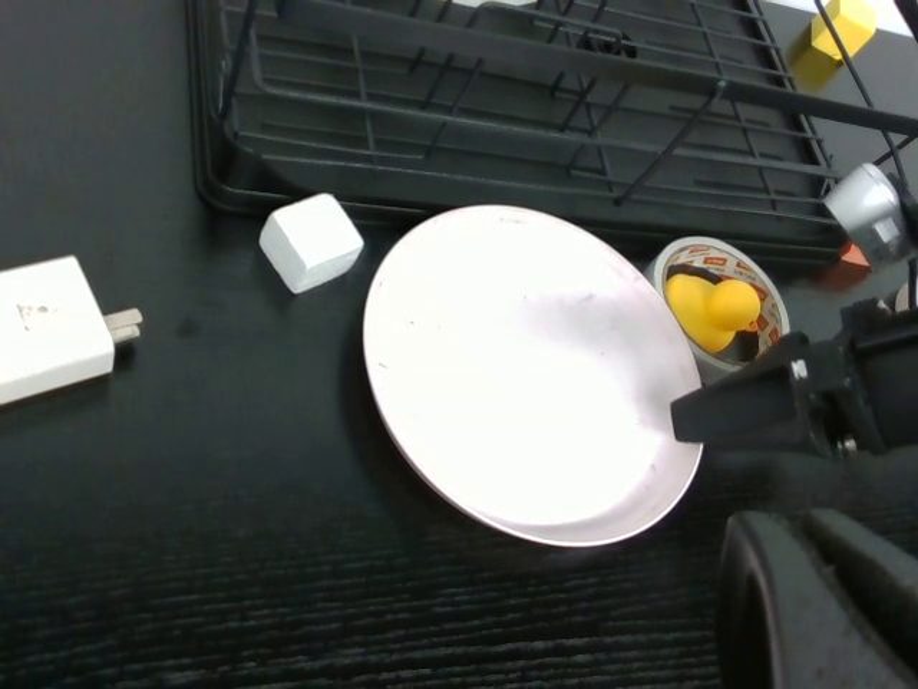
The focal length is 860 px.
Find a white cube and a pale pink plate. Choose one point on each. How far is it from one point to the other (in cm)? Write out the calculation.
White cube: pixel (313, 240), depth ≈ 41.5 cm
Pale pink plate: pixel (522, 378), depth ≈ 44.8 cm
Offset across the image ≈ 12.3 cm
Depth offset = 44.8 - 41.5 = 3.3 cm
Total distance = sqrt(offset across the image^2 + depth offset^2) = sqrt(12.3^2 + 3.3^2) = 12.7 cm
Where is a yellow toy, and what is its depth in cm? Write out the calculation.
Pixel: (712, 305)
Edge pixels: (686, 275), (737, 330)
Apparent size = sqrt((737 - 686)^2 + (330 - 275)^2) = 75 px
Actual size ≈ 4.4 cm
Depth = focal length * actual size / apparent size = 860 * 4.4 / 75 = 50.5 cm
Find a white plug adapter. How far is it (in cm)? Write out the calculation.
Pixel: (50, 327)
Edge pixels: (46, 262), (74, 384)
Apparent size = sqrt((74 - 46)^2 + (384 - 262)^2) = 125 px
Actual size ≈ 5.1 cm
Depth = focal length * actual size / apparent size = 860 * 5.1 / 125 = 35.1 cm
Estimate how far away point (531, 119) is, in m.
0.540
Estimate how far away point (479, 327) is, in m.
0.452
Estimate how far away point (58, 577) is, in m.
0.325
